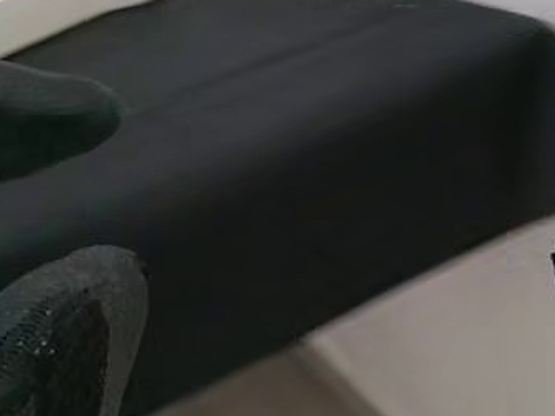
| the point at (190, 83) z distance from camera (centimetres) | 40.2 |
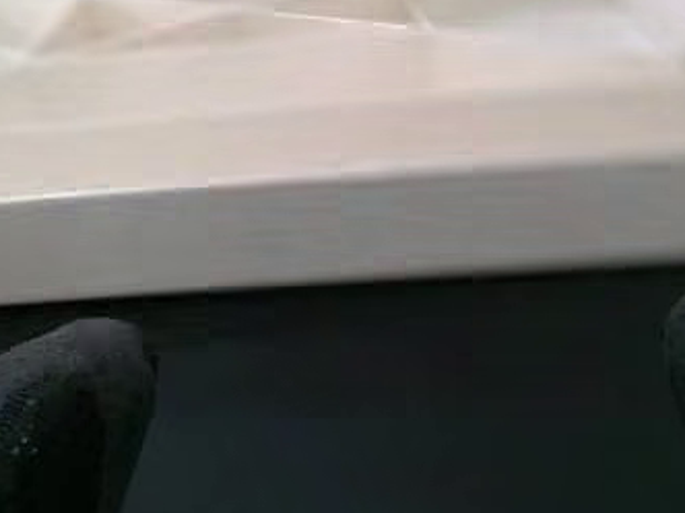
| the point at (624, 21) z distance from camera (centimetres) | 36.8 |
